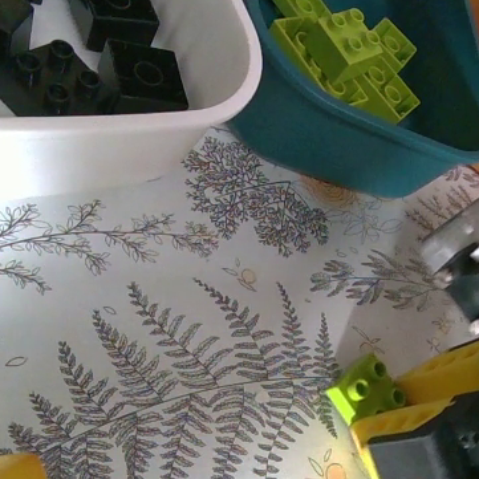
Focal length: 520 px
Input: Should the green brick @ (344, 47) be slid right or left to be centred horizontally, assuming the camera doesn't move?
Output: left
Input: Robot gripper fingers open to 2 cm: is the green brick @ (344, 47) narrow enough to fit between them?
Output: Nope.
